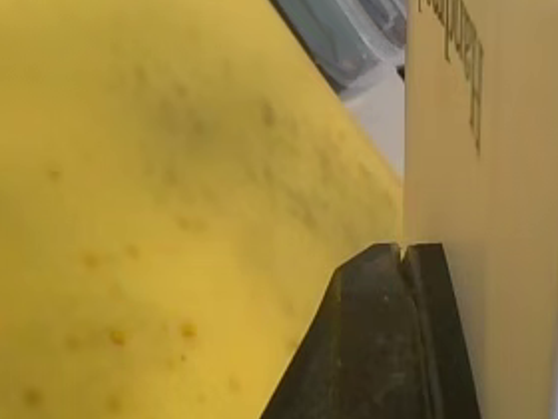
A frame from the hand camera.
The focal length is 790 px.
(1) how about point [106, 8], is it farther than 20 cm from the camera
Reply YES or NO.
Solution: YES
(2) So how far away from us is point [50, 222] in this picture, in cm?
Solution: In camera coordinates, point [50, 222] has a depth of 21.1 cm.
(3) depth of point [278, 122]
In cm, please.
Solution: From where the picture was taken, point [278, 122] is about 36.0 cm away.
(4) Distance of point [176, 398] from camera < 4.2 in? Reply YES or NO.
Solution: NO
